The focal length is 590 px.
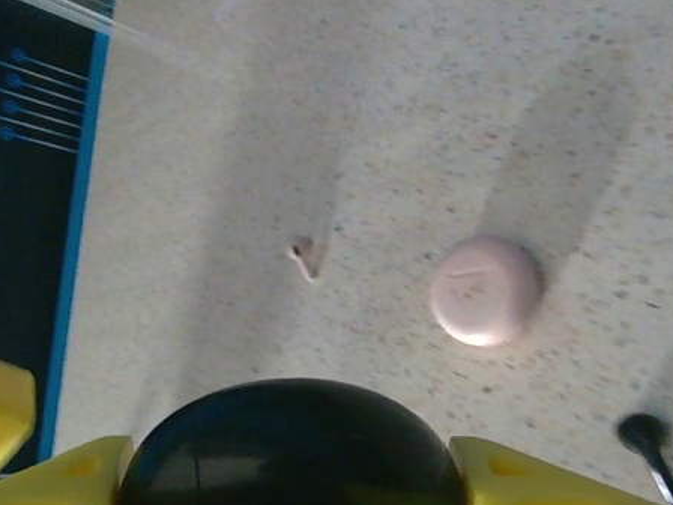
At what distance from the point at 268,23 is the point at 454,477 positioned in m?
0.449

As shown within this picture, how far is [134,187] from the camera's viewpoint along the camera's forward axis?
0.610 metres

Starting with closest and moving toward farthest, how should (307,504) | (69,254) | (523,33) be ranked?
(307,504) → (523,33) → (69,254)

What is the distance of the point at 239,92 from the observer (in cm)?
48.1

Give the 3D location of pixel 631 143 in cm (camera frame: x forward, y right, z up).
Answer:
(24.6, 11.8, 4.4)

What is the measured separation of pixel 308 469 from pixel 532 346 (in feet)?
0.688

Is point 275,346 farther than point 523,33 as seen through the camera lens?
Yes

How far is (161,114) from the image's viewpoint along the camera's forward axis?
0.589m

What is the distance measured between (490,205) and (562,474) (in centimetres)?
22.0

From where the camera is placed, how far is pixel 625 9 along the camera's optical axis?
25.8 centimetres

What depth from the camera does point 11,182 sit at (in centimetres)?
73.3

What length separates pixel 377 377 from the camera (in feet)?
1.049

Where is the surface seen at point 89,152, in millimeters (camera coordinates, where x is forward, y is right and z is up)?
(787, -342, 138)

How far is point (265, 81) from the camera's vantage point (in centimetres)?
45.6

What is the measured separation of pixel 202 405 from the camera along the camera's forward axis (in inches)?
3.08

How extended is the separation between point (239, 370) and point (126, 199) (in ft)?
0.968

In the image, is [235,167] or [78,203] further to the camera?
[78,203]

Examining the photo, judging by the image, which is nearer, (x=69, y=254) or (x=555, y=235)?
(x=555, y=235)

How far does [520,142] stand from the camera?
0.283 metres

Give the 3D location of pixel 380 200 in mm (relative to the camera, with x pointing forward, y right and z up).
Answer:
(342, 25, 30)

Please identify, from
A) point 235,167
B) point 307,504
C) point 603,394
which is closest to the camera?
point 307,504

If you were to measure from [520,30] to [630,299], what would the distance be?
141 mm

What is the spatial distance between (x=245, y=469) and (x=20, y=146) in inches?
31.77
